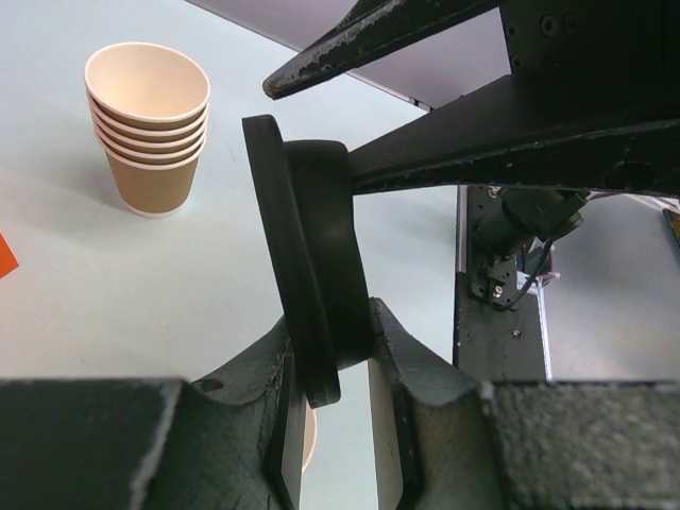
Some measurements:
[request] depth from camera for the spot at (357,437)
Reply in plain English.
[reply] Roughly 37.2 centimeters from the viewpoint.
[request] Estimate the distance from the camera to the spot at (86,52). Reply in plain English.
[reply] Maybe 48.4 centimeters.
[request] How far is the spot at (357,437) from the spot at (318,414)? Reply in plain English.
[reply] Estimated: 4.1 centimeters.
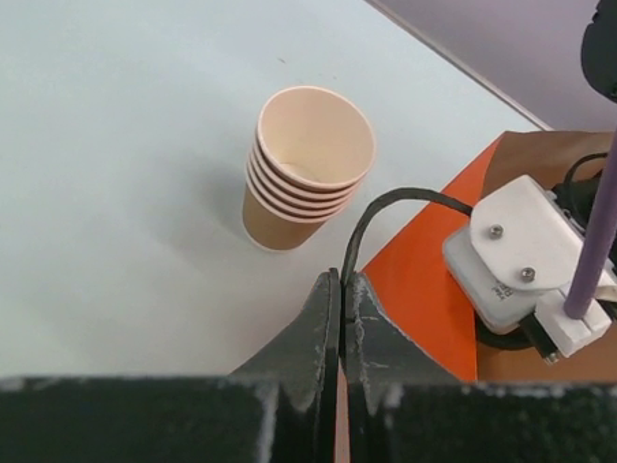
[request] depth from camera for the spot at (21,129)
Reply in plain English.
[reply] Roughly 47.1 centimeters from the viewpoint.
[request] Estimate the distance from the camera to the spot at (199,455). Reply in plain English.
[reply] Maybe 3.1 centimeters.
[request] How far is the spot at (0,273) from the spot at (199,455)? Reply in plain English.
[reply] Estimated: 44.5 centimeters.
